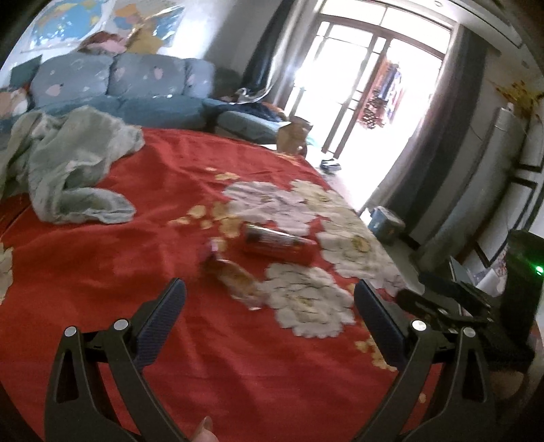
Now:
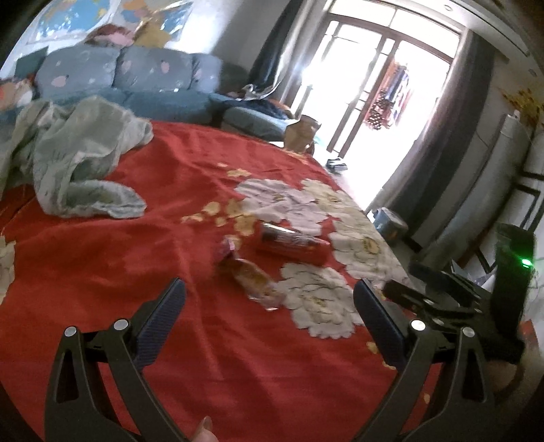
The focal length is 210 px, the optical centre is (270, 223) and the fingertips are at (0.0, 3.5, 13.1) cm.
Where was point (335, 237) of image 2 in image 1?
[323, 236]
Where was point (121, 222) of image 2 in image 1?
[111, 227]
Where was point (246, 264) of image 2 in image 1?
[229, 264]
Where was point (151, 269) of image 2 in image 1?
[138, 271]
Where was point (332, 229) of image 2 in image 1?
[320, 228]
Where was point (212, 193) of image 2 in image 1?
[198, 197]
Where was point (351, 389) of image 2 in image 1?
[339, 389]
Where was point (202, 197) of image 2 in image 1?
[188, 201]
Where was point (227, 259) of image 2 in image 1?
[209, 260]
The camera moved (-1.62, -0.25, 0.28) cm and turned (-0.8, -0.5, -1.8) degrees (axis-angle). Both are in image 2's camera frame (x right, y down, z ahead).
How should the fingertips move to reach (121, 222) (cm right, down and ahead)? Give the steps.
Same point in image 1: (111, 227)
Lens distortion: too large to triangulate
Estimated depth ~ 17.6 cm
Right of the camera ~ -15.4 cm
Down from the camera ~ 0.0 cm
Offset = (right, down, depth) - fingertips = (-15.4, 0.0, 17.6) - (0.0, 3.5, 13.1) = (-15.4, -3.5, 4.5) cm
Between the fingers? no
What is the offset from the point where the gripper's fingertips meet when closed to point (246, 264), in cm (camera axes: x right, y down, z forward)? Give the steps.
Same point in image 1: (229, 264)
Lens distortion: small
Corrected for the turn = (229, 264) rotated by (0.8, 0.5, 1.8) degrees = (230, 260)
Shift in x = 230 - 246 = -16 px
Pixels from centre = 230 - 270 = -40 px
Depth = (focal length * move right - pixels from centre * move ahead) / shift = (210 * (-1.62) - (-40) * 0.28) / (-16) = (-340.2 - (-11.2)) / (-16) = -329 / (-16) = 20.6 cm
Right of the camera = (x - centre x) * depth / focal length = (246 - 270) * 20.6 / 210 = -2.4 cm
Down from the camera = (y - centre y) * depth / focal length = (264 - 223) * 20.6 / 210 = 4.0 cm
Offset = (right, down, depth) - fingertips = (-2.4, 4.0, 20.6) - (0.0, 3.5, 13.1) = (-2.4, 0.5, 7.5) cm
Between the fingers? no
